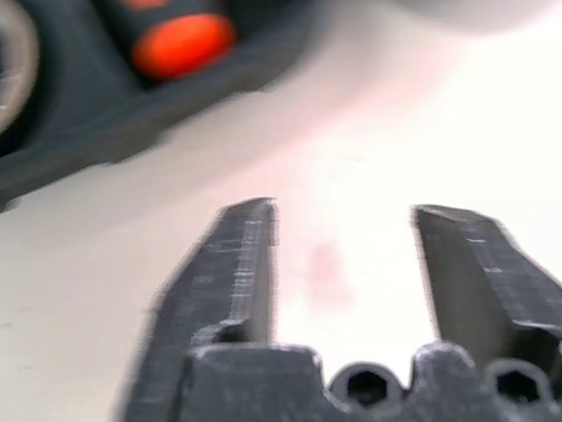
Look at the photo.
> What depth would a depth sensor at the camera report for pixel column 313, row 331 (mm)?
The distance between the camera and pixel column 313, row 331 comes out to 132 mm.
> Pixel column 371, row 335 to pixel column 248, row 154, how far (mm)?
The segment joining pixel column 371, row 335 and pixel column 248, row 154 has a length of 62 mm.
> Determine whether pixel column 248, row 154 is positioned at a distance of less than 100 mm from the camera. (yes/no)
no
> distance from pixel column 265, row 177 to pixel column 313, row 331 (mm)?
The 3D distance between pixel column 265, row 177 and pixel column 313, row 331 comes to 45 mm.
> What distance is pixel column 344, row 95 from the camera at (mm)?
The z-distance from the camera to pixel column 344, row 95 is 150 mm.
